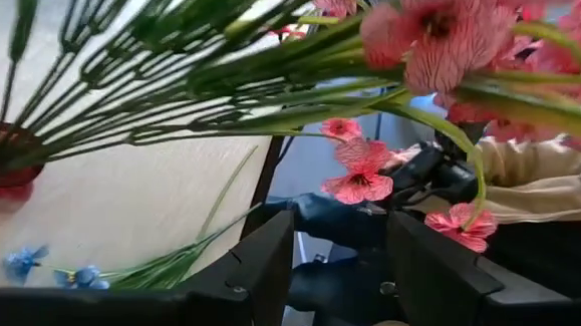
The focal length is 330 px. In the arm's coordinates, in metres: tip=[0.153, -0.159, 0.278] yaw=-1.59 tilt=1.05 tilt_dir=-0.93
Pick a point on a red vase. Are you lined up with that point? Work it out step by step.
Red vase: pixel (4, 188)
Where the gripper would land, going straight down: (43, 233)
Offset right in the picture ≈ -0.031 m
Offset up in the picture ≈ 0.036 m
Picture right, in the arm's axes = (cos(yaw), sin(yaw)) = (cos(-1.59), sin(-1.59)) = (-0.019, -1.000)
Picture up, in the arm's axes = (-sin(yaw), cos(yaw)) = (1.000, -0.019)
Move = offset right × picture right + offset up × picture up = -0.031 × (-0.019, -1.000) + 0.036 × (1.000, -0.019) = (0.037, 0.030) m
New position = tip + move = (0.153, -0.159) + (0.037, 0.030) = (0.190, -0.129) m
Distance to move = √(0.037² + 0.030²) = 0.048 m
Lined up (within 0.02 m)? 0.048 ≥ 0.02, so no
